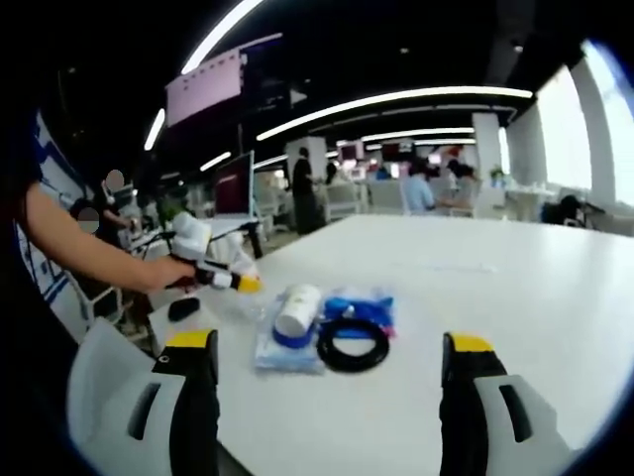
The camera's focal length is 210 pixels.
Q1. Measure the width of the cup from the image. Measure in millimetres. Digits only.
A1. 59

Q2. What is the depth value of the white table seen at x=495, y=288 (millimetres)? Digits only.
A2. 346

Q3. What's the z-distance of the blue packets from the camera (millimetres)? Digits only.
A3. 353

